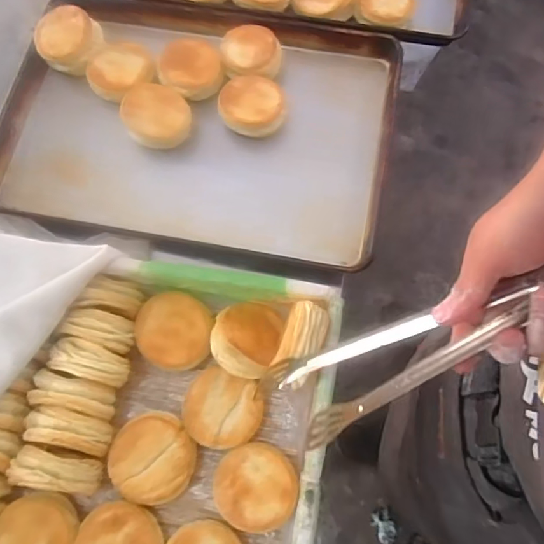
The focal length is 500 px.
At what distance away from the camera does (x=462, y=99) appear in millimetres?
1694

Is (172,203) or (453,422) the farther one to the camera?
(172,203)

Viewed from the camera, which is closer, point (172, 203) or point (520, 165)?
point (172, 203)

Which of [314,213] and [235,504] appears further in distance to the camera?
[314,213]

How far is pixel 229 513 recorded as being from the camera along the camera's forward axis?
61.3 centimetres

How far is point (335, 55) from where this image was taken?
0.822m

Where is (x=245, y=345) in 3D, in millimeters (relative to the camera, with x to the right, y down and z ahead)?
(-31, 88, 619)

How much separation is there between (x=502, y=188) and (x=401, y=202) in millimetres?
330

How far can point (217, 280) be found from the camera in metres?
0.620

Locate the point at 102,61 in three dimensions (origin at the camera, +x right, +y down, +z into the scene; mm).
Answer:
(-273, -341, 800)

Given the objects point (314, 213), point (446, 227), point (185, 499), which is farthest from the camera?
point (446, 227)

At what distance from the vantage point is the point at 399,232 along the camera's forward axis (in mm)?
1686

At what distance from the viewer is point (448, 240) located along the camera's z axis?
147.3 centimetres

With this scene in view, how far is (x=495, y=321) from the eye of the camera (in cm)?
35.5

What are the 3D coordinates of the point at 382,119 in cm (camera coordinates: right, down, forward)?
(17.1, -23.5, 74.8)

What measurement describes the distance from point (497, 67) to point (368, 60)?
1.194 m

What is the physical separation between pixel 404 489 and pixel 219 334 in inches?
13.25

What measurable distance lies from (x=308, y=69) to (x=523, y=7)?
59.22 inches

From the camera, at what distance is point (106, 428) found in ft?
2.072

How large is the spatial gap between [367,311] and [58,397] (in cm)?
101.2

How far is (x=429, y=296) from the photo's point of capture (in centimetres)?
151.4

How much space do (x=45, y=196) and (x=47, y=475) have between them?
0.412 metres

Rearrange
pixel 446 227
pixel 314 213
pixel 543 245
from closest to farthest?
pixel 543 245 → pixel 314 213 → pixel 446 227
